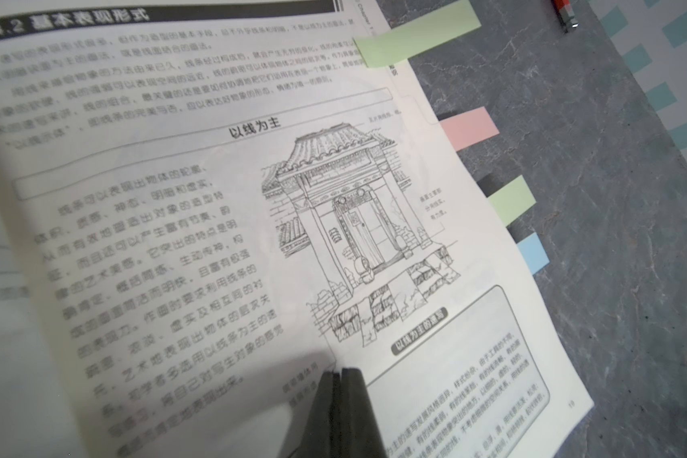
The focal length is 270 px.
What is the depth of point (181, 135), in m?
0.10
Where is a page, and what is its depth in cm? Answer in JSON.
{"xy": [257, 232], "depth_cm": 10.3}
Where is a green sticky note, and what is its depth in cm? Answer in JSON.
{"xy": [412, 36], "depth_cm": 16.0}
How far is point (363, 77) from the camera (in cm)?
14.4
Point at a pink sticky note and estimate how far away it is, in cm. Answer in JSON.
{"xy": [469, 128], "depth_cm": 16.0}
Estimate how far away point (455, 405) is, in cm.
11.5
